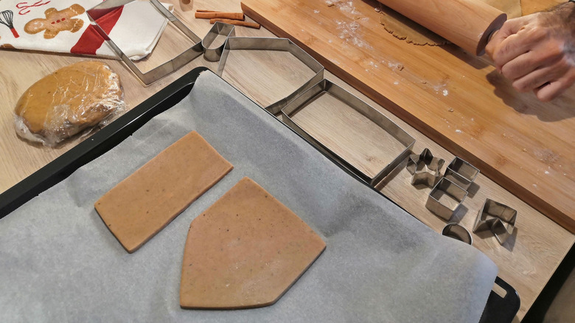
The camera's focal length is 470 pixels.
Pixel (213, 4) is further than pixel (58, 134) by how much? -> approx. 149 millimeters
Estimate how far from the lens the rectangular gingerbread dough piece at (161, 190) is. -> approx. 462 millimeters
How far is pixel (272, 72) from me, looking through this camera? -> approx. 579 millimeters
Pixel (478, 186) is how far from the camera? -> approx. 487 millimeters
